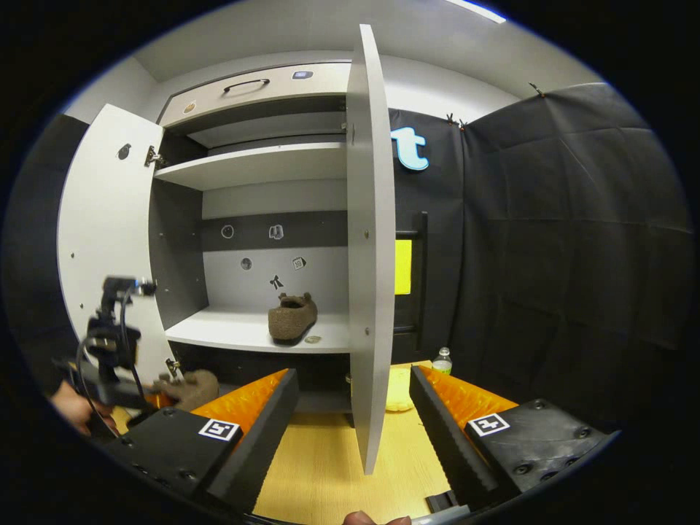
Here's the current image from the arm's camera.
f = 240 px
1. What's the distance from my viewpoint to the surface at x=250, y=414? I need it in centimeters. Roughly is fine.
8 cm
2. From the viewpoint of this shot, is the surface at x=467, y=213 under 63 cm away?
no
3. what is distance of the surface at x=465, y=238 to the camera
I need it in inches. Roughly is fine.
43 in
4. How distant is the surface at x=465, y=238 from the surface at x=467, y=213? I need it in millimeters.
147 mm
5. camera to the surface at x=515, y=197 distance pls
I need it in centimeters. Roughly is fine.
75 cm
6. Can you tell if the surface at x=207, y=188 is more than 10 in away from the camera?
yes
